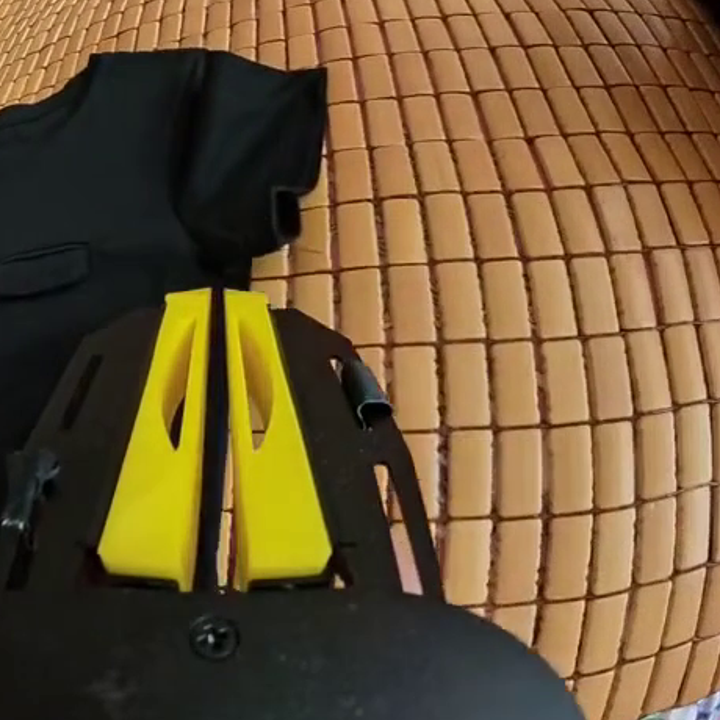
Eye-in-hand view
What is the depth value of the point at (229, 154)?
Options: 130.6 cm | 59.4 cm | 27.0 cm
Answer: 27.0 cm
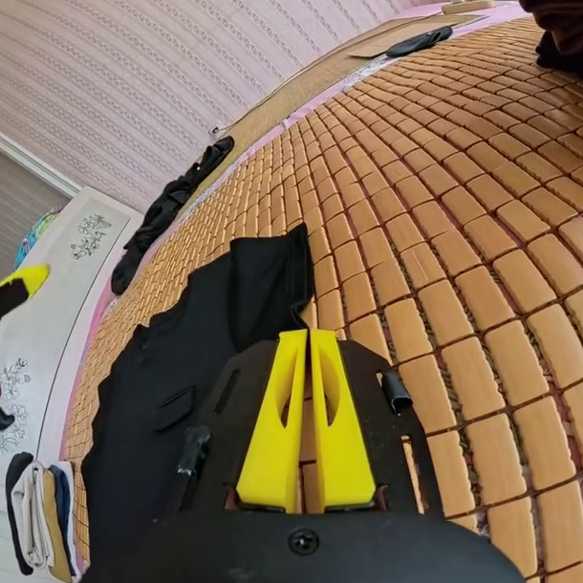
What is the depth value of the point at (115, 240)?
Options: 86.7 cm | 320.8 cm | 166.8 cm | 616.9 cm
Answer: 166.8 cm
